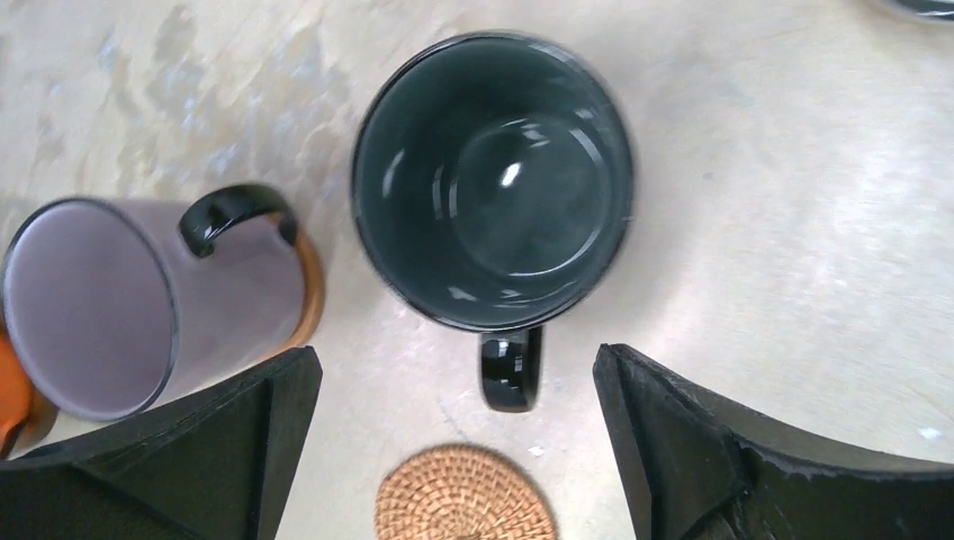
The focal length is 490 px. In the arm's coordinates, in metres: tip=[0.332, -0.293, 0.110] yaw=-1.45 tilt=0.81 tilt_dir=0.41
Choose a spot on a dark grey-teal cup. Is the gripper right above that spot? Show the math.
Dark grey-teal cup: at (492, 174)
Going straight down, the gripper lands at: (480, 342)
Gap right in the image ≈ -0.012 m (measured parallel to the ground, though from here the point appears right of the landing spot)
Gap up in the image ≈ 0.066 m
Image right, in the arm's axes = (cos(yaw), sin(yaw)) = (cos(-1.45), sin(-1.45)) = (0.121, -0.993)
Image up, in the arm's axes = (-sin(yaw), cos(yaw)) = (0.993, 0.121)
Move = gap right * image right + gap up * image up = -0.012 * (0.121, -0.993) + 0.066 * (0.993, 0.121) = (0.064, 0.020) m
Target = tip + move = (0.332, -0.293) + (0.064, 0.020) = (0.396, -0.273) m
Distance to move = sqrt(0.064^2 + 0.020^2) = 0.067 m
Lined up (within 0.02 m)? 0.067 >= 0.02, so no
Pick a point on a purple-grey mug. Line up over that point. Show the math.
Purple-grey mug: at (213, 298)
Going straight down, the gripper lands at: (480, 342)
Gap right in the image ≈ -0.105 m
Gap up in the image ≈ 0.012 m
Image right, in the arm's axes = (cos(yaw), sin(yaw)) = (cos(-1.45), sin(-1.45)) = (0.121, -0.993)
Image up, in the arm's axes = (-sin(yaw), cos(yaw)) = (0.993, 0.121)
Move = gap right * image right + gap up * image up = -0.105 * (0.121, -0.993) + 0.012 * (0.993, 0.121) = (-0.001, 0.106) m
Target = tip + move = (0.332, -0.293) + (-0.001, 0.106) = (0.331, -0.187) m
Distance to move = sqrt((-0.001)^2 + 0.106^2) = 0.106 m
Lined up to begin with (within 0.02 m)? 0.106 >= 0.02, so no
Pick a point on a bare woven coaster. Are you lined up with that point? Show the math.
Bare woven coaster: at (455, 495)
Going straight down, the gripper lands at: (480, 342)
Gap right in the image ≈ -0.033 m
Gap up in the image ≈ -0.097 m
Image right, in the arm's axes = (cos(yaw), sin(yaw)) = (cos(-1.45), sin(-1.45)) = (0.121, -0.993)
Image up, in the arm's axes = (-sin(yaw), cos(yaw)) = (0.993, 0.121)
Move = gap right * image right + gap up * image up = -0.033 * (0.121, -0.993) + (-0.097) * (0.993, 0.121) = (-0.100, 0.021) m
Target = tip + move = (0.332, -0.293) + (-0.100, 0.021) = (0.232, -0.272) m
Distance to move = sqrt((-0.100)^2 + 0.021^2) = 0.102 m
Lined up (within 0.02 m)? 0.102 >= 0.02, so no
